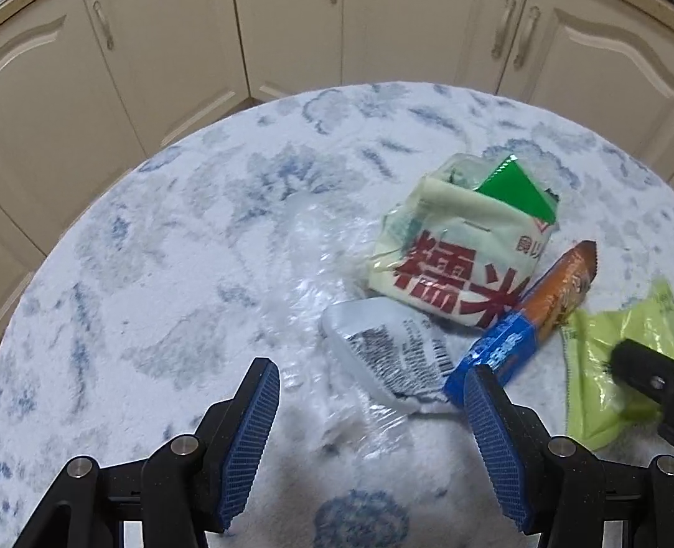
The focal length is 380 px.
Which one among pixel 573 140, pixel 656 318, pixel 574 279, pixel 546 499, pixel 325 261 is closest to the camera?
pixel 546 499

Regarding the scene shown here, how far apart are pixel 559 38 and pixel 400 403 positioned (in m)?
0.692

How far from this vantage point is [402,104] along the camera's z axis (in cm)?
26.4

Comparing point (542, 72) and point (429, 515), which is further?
point (542, 72)

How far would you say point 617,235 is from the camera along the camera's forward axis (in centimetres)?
20.7

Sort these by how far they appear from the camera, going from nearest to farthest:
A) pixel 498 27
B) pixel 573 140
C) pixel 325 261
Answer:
pixel 325 261 < pixel 573 140 < pixel 498 27

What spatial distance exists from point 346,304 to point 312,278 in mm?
41

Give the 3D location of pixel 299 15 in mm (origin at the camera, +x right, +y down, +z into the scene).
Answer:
(-112, -672, 845)

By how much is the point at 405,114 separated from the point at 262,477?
0.803ft

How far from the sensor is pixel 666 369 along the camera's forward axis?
0.101 meters

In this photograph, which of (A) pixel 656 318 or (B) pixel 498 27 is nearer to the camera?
(A) pixel 656 318

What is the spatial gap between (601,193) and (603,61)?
0.485m

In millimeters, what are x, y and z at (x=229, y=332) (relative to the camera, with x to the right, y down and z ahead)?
(-54, 29, 186)

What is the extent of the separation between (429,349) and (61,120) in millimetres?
1033

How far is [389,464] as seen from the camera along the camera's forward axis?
154mm

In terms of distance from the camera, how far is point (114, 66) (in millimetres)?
774

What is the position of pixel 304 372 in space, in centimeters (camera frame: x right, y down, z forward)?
(-1.6, 4.6, 17.6)

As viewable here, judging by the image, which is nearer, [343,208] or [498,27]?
[343,208]

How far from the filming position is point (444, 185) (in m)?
0.153

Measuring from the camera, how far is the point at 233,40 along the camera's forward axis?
1.046m

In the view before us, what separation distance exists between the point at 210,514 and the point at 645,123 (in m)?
0.797

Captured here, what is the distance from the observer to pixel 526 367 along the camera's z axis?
0.562ft

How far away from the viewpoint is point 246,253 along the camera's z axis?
208 mm
